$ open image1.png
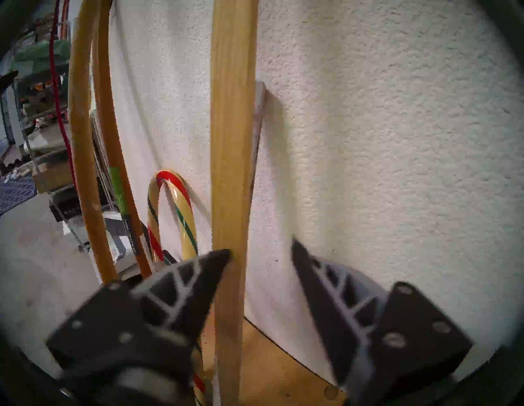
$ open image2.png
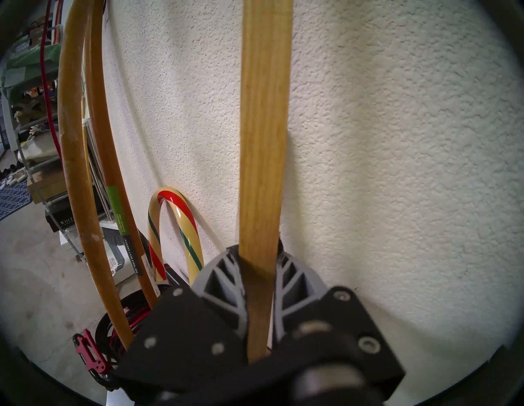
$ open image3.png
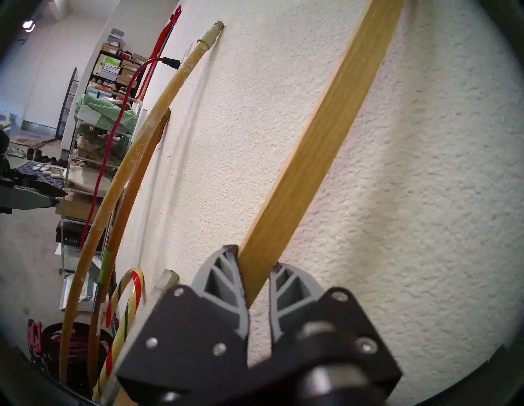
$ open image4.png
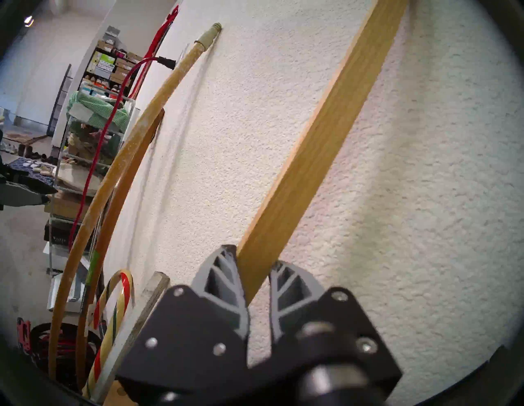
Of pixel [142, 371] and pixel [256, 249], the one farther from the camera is pixel [256, 249].
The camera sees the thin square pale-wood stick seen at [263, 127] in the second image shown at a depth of 8.9 cm.
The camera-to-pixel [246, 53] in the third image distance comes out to 27.0 cm.
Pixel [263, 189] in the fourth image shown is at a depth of 18.3 cm.
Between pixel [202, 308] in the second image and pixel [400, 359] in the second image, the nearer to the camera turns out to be pixel [202, 308] in the second image.
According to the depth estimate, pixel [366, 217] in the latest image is 11.5 cm from the camera.
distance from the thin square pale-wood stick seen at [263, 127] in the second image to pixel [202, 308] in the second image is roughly 7.8 cm
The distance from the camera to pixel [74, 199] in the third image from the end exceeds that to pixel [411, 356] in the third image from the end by 3.1 cm.
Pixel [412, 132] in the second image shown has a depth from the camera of 9.4 cm.
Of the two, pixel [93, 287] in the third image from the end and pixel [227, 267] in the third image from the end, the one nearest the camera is pixel [227, 267] in the third image from the end.
